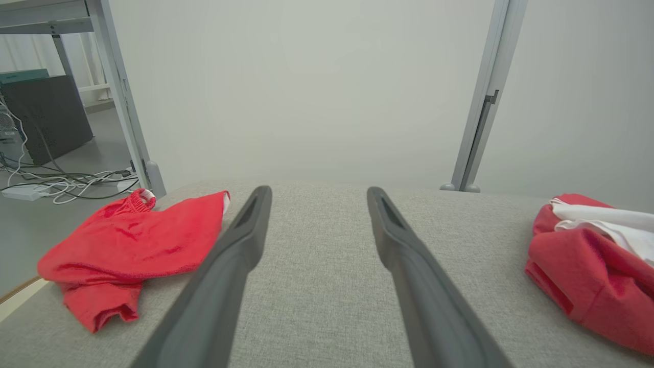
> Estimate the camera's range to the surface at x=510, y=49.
0.556 m
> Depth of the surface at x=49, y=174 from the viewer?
1.225 m
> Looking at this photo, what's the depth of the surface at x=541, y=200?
0.417 m
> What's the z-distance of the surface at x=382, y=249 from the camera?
0.083 m
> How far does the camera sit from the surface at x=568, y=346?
0.187 m
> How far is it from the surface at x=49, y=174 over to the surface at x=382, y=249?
1.856 m
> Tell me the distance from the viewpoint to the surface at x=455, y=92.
0.608 m
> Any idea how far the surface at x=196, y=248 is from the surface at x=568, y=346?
0.336 m
